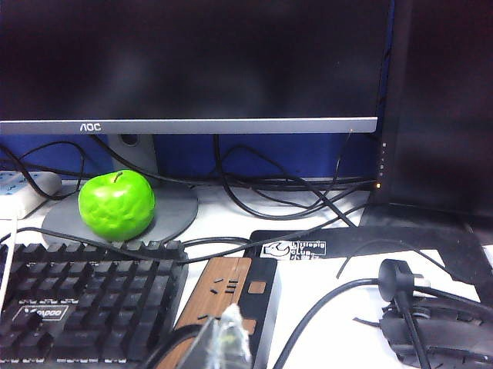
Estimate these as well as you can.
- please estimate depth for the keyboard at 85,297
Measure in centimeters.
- 29.3 centimetres
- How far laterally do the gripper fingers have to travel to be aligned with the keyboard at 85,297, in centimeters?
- 13.2 centimetres left
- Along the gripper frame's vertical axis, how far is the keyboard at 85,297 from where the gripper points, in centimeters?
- 15.3 centimetres down
